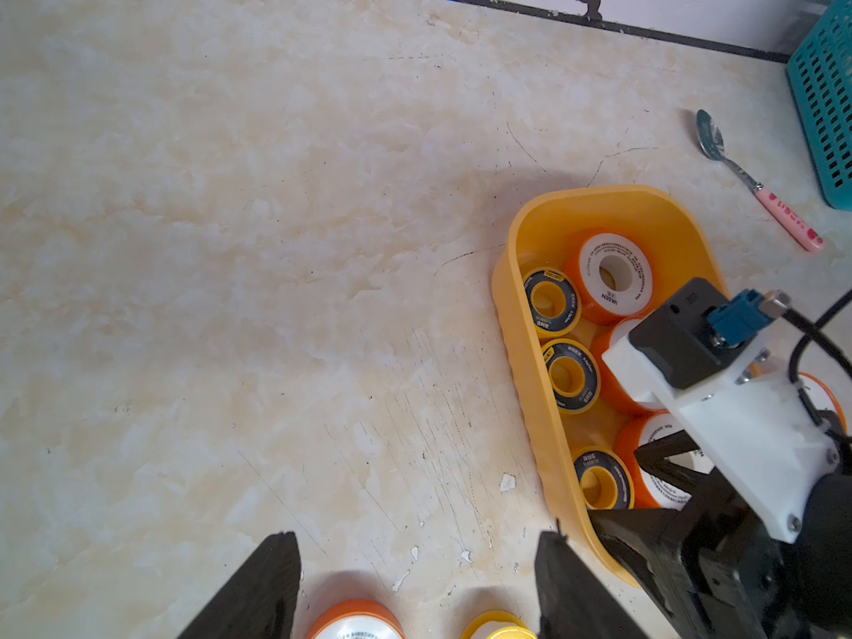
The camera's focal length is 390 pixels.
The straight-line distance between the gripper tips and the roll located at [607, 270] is 30.7 centimeters.
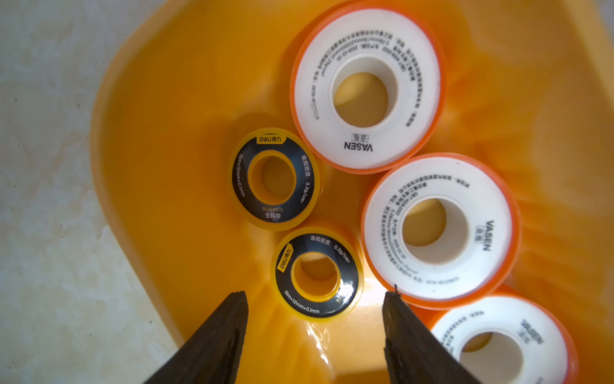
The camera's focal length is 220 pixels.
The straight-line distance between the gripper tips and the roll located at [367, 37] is 11.5 centimeters.
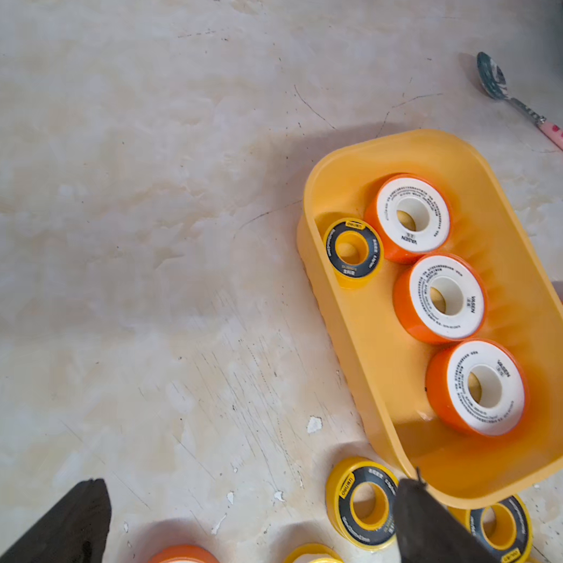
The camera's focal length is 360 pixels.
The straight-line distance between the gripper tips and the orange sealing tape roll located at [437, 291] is 28.7 centimeters.
